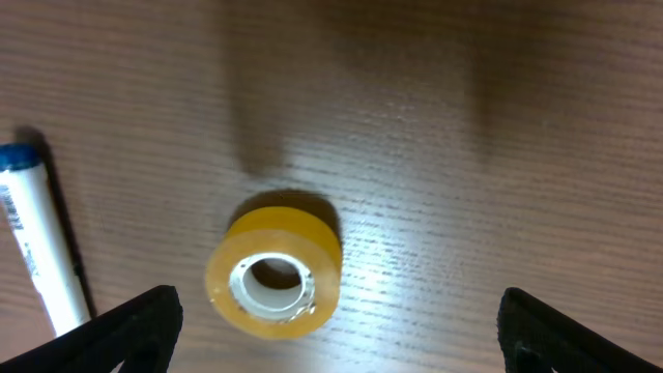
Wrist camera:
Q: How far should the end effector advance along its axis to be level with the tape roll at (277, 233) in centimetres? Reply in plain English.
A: In the gripper's forward direction, the gap from the tips to the tape roll measures 3.3 cm.
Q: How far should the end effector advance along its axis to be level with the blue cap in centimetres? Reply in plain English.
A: In the gripper's forward direction, the gap from the tips to the blue cap measures 4.6 cm.
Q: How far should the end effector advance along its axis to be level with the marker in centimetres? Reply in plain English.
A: In the gripper's forward direction, the gap from the tips to the marker measures 4.3 cm.
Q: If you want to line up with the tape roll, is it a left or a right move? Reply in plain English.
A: The tape roll lies to the gripper's left.
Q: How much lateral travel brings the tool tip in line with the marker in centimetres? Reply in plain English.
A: The side offset from the fingertips to the marker works out to 12.0 cm to the left.
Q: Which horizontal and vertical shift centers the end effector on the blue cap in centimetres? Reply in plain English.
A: Lining up the fingers on the blue cap means moving them 11.8 cm to the left and 2.7 cm up.
